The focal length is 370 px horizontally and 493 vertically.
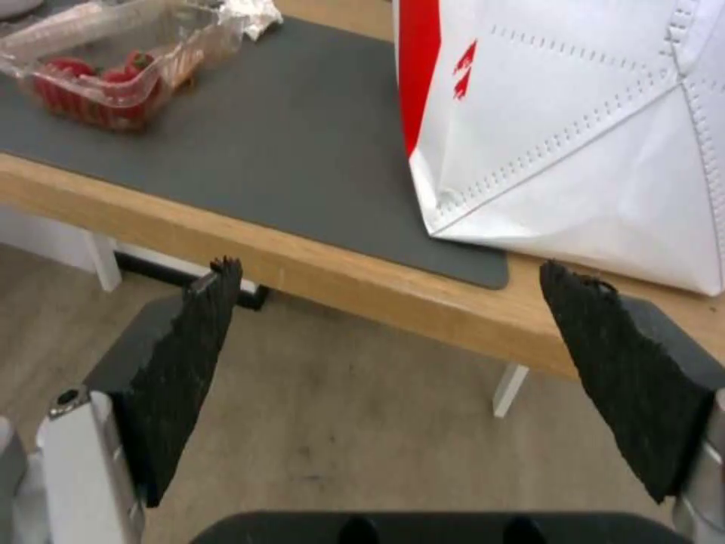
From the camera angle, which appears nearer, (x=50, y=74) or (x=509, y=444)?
(x=50, y=74)

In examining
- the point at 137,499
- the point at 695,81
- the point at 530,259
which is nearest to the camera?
the point at 137,499

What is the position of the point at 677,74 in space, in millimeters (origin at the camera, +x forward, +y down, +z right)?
(173, -70, 148)

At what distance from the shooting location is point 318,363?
46.39 inches

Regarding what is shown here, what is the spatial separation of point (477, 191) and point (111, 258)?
1358 millimetres

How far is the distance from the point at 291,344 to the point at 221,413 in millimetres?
274

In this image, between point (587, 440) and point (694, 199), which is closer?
point (694, 199)

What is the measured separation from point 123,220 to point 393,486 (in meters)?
0.884

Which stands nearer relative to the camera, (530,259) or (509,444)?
(530,259)

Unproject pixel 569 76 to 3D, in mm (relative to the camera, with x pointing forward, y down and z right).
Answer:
(182, -73, 103)

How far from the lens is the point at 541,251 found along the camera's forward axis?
0.740ft

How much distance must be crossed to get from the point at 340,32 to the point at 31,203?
410 millimetres

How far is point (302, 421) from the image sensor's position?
1.032 m

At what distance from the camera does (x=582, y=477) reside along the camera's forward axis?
107.8 cm

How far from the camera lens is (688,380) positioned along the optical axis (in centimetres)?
7.4

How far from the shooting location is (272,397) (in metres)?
1.071

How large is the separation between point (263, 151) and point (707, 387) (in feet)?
0.881

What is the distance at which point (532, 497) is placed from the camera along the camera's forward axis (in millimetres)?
1012

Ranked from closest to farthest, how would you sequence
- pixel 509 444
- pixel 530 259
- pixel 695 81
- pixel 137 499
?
1. pixel 137 499
2. pixel 695 81
3. pixel 530 259
4. pixel 509 444

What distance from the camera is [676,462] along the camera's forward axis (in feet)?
0.251

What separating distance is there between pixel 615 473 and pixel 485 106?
1253 mm

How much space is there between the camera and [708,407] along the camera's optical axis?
72 mm

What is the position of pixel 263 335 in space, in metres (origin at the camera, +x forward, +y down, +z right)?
(1.214, 0.157, -0.328)
